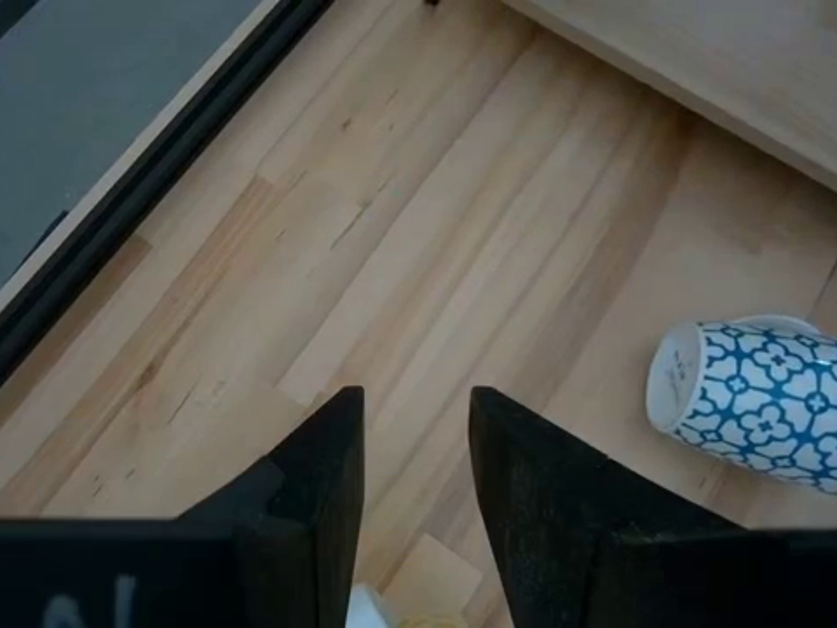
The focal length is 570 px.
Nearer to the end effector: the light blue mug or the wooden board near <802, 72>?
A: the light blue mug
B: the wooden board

A

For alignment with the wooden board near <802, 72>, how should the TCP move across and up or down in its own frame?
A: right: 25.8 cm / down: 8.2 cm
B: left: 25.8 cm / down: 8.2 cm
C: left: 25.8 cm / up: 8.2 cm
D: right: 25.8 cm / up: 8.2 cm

D

